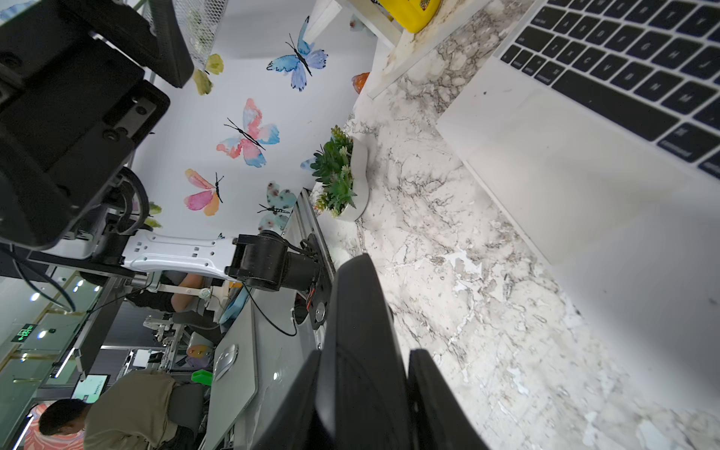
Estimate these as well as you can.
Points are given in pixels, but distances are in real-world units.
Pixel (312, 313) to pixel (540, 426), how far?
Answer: 344 millimeters
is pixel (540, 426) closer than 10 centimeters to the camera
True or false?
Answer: false
